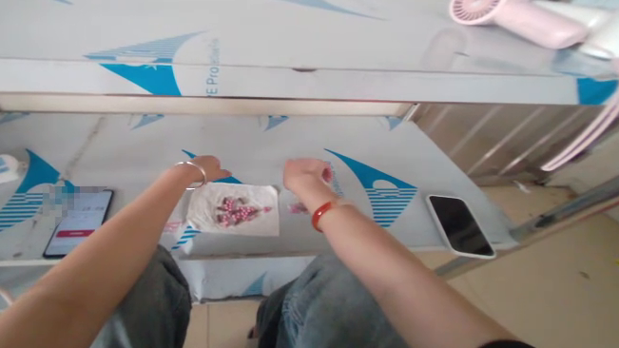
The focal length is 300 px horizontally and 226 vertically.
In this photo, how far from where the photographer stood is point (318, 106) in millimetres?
907

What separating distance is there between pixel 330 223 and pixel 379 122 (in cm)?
63.4

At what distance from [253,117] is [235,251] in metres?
0.467

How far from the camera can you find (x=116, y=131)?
676 millimetres

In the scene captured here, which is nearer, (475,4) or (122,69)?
(122,69)

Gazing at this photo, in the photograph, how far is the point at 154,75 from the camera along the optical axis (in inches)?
6.84

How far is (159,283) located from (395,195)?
518 millimetres

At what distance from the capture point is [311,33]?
12.21 inches

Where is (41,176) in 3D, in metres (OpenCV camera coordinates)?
(-0.540, 0.018, 0.536)

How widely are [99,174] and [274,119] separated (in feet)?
1.559

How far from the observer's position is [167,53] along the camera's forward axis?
179 mm

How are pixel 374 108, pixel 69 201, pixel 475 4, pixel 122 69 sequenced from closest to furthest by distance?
pixel 122 69 → pixel 475 4 → pixel 69 201 → pixel 374 108

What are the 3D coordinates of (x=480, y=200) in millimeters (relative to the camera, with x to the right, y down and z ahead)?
(345, 61, 752)

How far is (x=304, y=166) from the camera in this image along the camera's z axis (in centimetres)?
51.0

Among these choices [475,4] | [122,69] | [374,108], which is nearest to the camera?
[122,69]

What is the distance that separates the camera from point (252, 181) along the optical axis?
0.668 m

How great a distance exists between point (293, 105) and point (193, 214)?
52.5cm

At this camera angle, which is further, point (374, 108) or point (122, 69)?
point (374, 108)

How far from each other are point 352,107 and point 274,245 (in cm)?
60.7

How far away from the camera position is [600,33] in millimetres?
307

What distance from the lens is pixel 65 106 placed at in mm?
662

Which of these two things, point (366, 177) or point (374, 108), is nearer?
point (366, 177)

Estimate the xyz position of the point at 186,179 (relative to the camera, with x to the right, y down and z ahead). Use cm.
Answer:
(-15.6, 1.1, 37.6)
